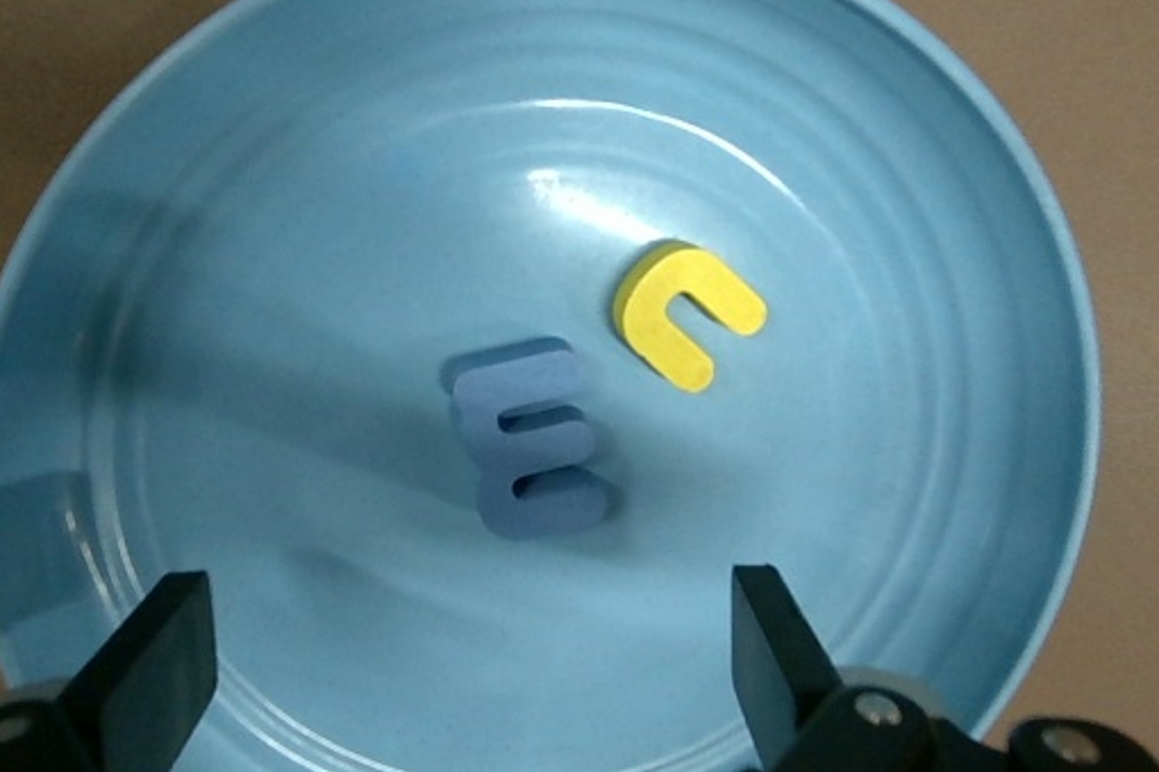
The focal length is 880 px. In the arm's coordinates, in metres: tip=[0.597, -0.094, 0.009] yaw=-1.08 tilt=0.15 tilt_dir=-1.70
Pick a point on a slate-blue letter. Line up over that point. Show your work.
Slate-blue letter: at (530, 441)
Where the gripper would land: (470, 552)
Offset right in the image ≈ 0.011 m
Offset up in the image ≈ 0.025 m
Image right, in the arm's axes = (cos(yaw), sin(yaw)) = (cos(-1.08), sin(-1.08)) = (0.471, -0.882)
Image up, in the arm's axes = (-sin(yaw), cos(yaw)) = (0.882, 0.471)
Move = offset right * image right + offset up * image up = 0.011 * (0.471, -0.882) + 0.025 * (0.882, 0.471) = (0.027, 0.002) m
New position = tip + move = (0.597, -0.094) + (0.027, 0.002) = (0.624, -0.092) m
Length of the move = sqrt(0.027^2 + 0.002^2) = 0.027 m
Lined up before moving (within 0.02 m)? 0.027 >= 0.02, so no
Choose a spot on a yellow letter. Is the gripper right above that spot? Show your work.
Yellow letter: at (651, 303)
Where the gripper would land: (470, 552)
Offset right in the image ≈ 0.033 m
Offset up in the image ≈ 0.051 m
Image right, in the arm's axes = (cos(yaw), sin(yaw)) = (cos(-1.08), sin(-1.08)) = (0.471, -0.882)
Image up, in the arm's axes = (-sin(yaw), cos(yaw)) = (0.882, 0.471)
Move = offset right * image right + offset up * image up = 0.033 * (0.471, -0.882) + 0.051 * (0.882, 0.471) = (0.061, -0.005) m
New position = tip + move = (0.597, -0.094) + (0.061, -0.005) = (0.658, -0.099) m
Length of the move = sqrt(0.061^2 + (-0.005)^2) = 0.061 m
Lined up (within 0.02 m)? 0.061 >= 0.02, so no
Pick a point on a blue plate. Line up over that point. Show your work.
Blue plate: at (98, 373)
Where the gripper would land: (470, 552)
Offset right in the image ≈ -0.063 m
Offset up in the image ≈ 0.043 m
Image right, in the arm's axes = (cos(yaw), sin(yaw)) = (cos(-1.08), sin(-1.08)) = (0.471, -0.882)
Image up, in the arm's axes = (-sin(yaw), cos(yaw)) = (0.882, 0.471)
Move = offset right * image right + offset up * image up = -0.063 * (0.471, -0.882) + 0.043 * (0.882, 0.471) = (0.008, 0.076) m
New position = tip + move = (0.597, -0.094) + (0.008, 0.076) = (0.605, -0.018) m
Length of the move = sqrt(0.008^2 + 0.076^2) = 0.076 m
Lined up before moving (within 0.02 m)? 0.076 >= 0.02, so no
